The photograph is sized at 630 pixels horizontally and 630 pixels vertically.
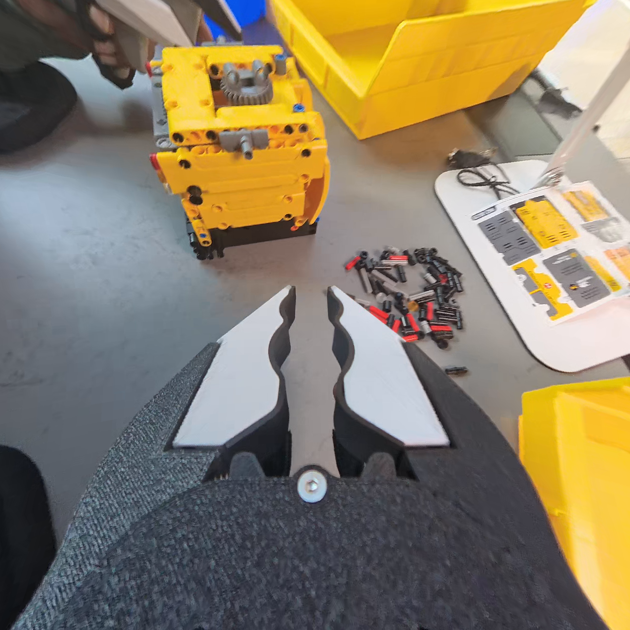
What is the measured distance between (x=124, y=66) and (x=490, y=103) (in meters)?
0.43

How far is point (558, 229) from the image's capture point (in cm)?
25.7

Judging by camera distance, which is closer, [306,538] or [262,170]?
[306,538]

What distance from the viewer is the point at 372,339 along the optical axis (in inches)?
3.79

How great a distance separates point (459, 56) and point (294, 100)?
8.65 inches

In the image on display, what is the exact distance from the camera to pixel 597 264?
24.7 cm

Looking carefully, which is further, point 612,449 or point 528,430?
point 612,449

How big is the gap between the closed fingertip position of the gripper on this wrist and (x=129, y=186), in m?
0.22

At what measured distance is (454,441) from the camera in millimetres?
64

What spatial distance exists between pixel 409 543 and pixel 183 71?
0.22 meters

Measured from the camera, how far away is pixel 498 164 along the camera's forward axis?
0.994 ft

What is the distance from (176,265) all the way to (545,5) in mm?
420

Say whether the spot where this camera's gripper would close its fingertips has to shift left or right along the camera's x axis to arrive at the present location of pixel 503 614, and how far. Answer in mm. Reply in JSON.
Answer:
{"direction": "right", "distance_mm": 27}

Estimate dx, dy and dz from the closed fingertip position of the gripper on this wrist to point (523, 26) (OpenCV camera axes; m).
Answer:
(0.206, -0.272, 0.109)

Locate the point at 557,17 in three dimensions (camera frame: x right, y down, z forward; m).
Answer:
(0.251, -0.307, 0.273)

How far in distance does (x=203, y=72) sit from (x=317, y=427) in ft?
0.73

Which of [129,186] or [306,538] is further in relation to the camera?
[129,186]

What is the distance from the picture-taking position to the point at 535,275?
241mm

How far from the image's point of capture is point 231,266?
22.1 cm

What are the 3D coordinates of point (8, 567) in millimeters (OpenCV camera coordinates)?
(-145, 120, 125)

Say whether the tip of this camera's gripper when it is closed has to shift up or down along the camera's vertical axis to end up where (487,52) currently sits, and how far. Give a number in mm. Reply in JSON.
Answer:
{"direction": "up", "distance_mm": 254}

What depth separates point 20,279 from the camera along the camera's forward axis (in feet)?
0.65

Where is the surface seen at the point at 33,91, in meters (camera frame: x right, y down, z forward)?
(-0.265, -0.211, 0.250)

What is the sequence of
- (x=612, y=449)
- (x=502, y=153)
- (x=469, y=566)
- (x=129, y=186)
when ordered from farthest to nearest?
1. (x=502, y=153)
2. (x=129, y=186)
3. (x=612, y=449)
4. (x=469, y=566)

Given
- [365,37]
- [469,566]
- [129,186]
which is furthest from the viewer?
[365,37]

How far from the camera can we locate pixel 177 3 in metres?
0.20

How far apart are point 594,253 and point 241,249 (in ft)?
1.09
